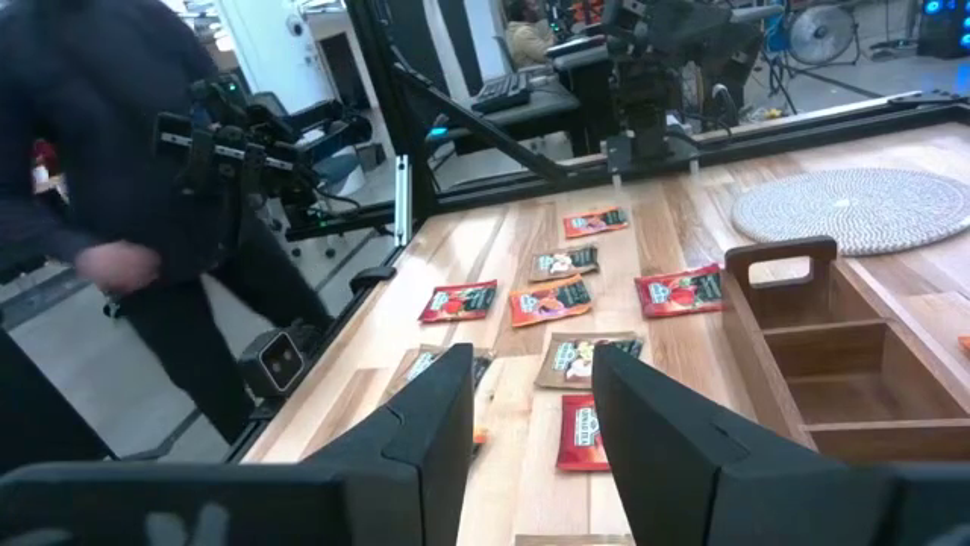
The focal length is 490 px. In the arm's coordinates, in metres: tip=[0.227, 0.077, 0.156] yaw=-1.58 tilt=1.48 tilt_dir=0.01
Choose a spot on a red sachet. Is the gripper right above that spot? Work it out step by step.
Red sachet: pixel (581, 440)
Where the gripper would land: below the image
Gap right in the image: about 0.013 m
Gap up in the image: about 0.144 m
Image right, in the arm's axes = (cos(yaw), sin(yaw)) = (cos(-1.58), sin(-1.58)) = (-0.009, -1.000)
Image up, in the arm's axes = (-sin(yaw), cos(yaw)) = (1.000, -0.009)
Move = gap right * image right + gap up * image up = 0.013 * (-0.009, -1.000) + 0.144 * (1.000, -0.009) = (0.144, -0.014) m
New position = tip + move = (0.227, 0.077) + (0.144, -0.014) = (0.371, 0.063) m
Length of the move = sqrt(0.144^2 + (-0.014)^2) = 0.145 m
Lined up (within 0.02 m)? 0.145 >= 0.02, so no
